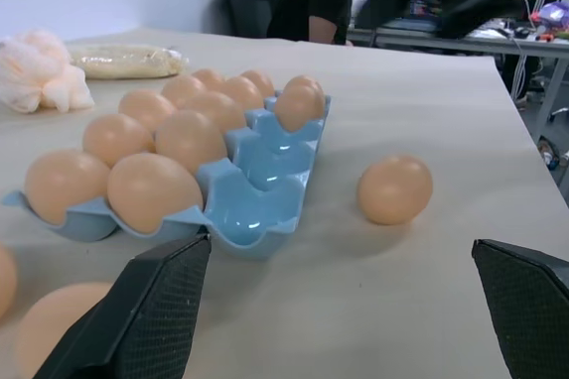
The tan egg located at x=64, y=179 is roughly 1.4 inches across.
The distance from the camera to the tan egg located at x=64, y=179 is 7.0 inches.
